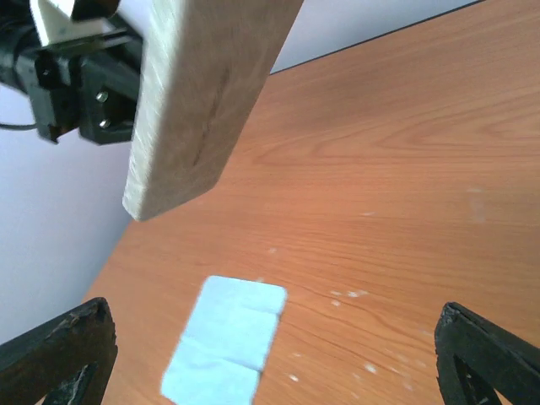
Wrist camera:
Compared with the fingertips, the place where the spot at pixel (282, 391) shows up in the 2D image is lower.
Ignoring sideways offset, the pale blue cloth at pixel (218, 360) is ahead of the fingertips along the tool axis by 14.9 cm.
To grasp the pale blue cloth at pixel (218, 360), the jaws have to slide left.
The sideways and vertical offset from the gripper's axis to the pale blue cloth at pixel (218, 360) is 5.6 cm left and 22.4 cm down.
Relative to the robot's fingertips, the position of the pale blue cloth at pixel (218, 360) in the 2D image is lower.
